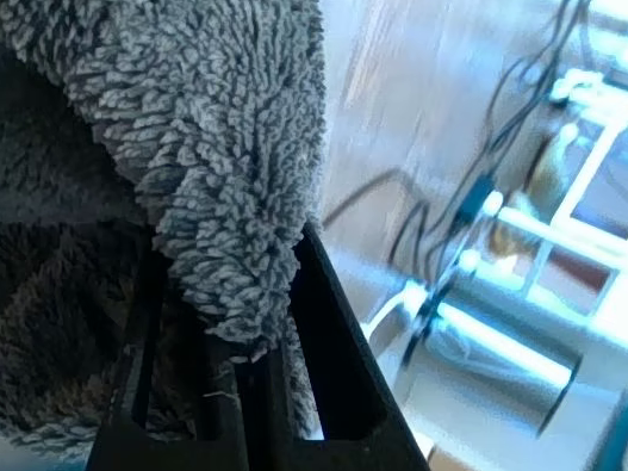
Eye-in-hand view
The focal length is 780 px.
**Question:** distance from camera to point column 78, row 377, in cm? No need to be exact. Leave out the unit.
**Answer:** 13

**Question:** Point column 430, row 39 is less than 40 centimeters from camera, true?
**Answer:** Nope.

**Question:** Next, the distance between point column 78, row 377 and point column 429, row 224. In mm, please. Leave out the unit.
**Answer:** 1226

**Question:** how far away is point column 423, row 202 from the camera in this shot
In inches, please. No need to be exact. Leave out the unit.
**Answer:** 49

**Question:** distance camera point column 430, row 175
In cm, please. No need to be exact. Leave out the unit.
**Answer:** 122

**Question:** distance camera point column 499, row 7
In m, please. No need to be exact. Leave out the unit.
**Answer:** 1.12

